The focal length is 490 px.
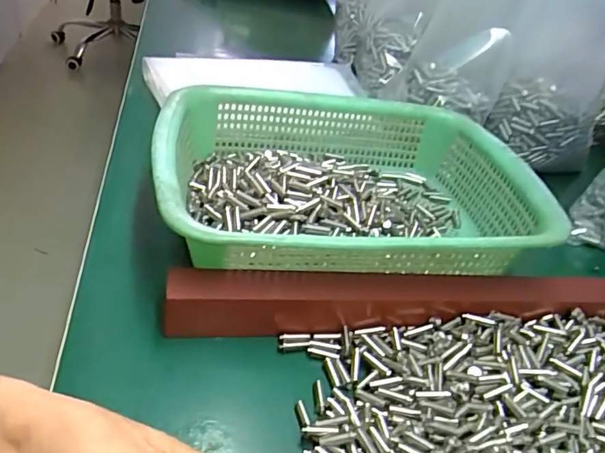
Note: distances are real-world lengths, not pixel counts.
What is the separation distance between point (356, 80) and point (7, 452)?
0.604 metres

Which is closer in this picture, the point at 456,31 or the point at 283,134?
the point at 283,134

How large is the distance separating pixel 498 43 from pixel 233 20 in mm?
666

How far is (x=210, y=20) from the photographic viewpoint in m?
1.041

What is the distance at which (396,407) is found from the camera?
0.956ft

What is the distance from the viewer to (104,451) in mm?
184

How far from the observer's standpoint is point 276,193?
378mm

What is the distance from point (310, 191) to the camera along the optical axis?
0.384 metres

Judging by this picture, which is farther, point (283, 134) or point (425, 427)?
point (283, 134)

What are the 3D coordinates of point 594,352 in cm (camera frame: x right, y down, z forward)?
(20.9, 9.0, 35.1)

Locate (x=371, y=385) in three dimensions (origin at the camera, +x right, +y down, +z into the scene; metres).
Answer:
(0.043, 0.100, 0.307)

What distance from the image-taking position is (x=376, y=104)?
48.5cm

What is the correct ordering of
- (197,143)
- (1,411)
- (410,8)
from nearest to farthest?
1. (1,411)
2. (197,143)
3. (410,8)

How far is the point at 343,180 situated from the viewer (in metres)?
0.417

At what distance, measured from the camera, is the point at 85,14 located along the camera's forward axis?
2.469m

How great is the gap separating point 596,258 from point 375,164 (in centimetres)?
24.9

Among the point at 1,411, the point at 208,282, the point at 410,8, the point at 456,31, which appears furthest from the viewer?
the point at 410,8

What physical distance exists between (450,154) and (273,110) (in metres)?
0.183

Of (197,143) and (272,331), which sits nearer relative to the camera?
(272,331)

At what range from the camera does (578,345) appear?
0.354 metres

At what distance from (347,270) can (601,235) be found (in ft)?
1.024

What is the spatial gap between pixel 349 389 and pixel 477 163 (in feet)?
0.877

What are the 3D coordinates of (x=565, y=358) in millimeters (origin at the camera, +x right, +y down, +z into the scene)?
(185, 93, 345)
